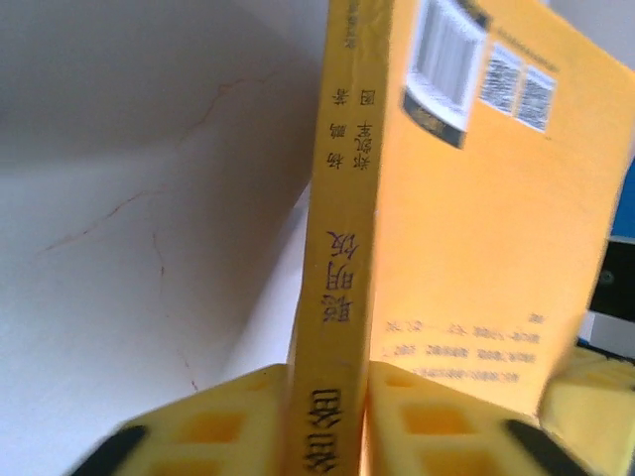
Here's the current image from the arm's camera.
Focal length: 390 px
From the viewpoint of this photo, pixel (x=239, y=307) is 20.4 cm away.
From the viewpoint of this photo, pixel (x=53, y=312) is 13.0 cm away.
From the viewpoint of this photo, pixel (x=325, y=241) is 6.6 cm away.
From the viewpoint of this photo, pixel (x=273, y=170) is 18.6 cm away.
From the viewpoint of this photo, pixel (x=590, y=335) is 52.2 cm away.
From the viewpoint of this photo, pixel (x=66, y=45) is 10.6 cm away.
